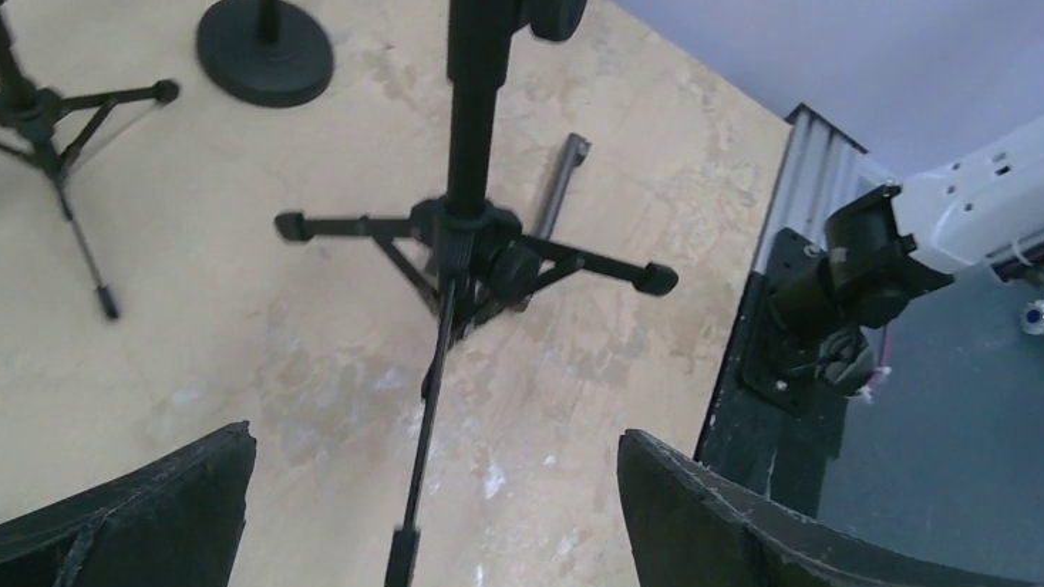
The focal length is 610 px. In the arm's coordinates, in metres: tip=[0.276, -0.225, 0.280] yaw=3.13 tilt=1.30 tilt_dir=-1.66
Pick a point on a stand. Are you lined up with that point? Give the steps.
Stand: at (471, 152)
Spot straight below the gripper: (335, 555)
Offset right in the image ≈ 0.011 m
Offset up in the image ≈ 0.099 m
Image right, in the arm's axes = (cos(yaw), sin(yaw)) = (cos(3.13), sin(3.13)) = (-1.000, 0.012)
Image up, in the arm's axes = (-sin(yaw), cos(yaw)) = (-0.012, -1.000)
Move = offset right * image right + offset up * image up = 0.011 * (-1.000, 0.012) + 0.099 * (-0.012, -1.000) = (-0.012, -0.099) m
Target = tip + move = (0.276, -0.225) + (-0.012, -0.099) = (0.264, -0.324) m
Distance to move = sqrt((-0.012)^2 + (-0.099)^2) = 0.100 m
Lined up (within 0.02 m)? 0.100 >= 0.02, so no
